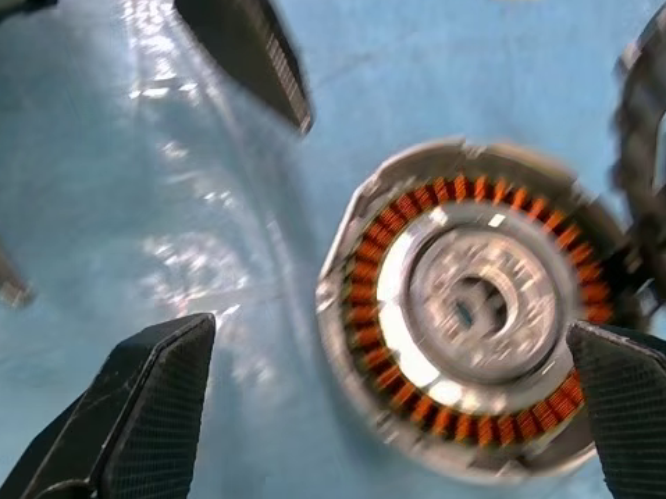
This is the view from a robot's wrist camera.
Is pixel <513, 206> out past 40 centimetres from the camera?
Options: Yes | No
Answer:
No
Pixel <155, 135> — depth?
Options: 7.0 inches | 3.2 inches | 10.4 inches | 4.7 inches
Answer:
7.0 inches
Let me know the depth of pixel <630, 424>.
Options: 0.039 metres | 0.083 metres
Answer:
0.083 metres
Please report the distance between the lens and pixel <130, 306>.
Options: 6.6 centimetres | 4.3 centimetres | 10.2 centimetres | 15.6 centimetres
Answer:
15.6 centimetres
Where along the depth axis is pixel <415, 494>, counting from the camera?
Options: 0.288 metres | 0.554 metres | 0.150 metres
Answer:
0.150 metres
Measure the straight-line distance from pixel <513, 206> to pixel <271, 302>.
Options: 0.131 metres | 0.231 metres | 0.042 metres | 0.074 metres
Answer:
0.074 metres
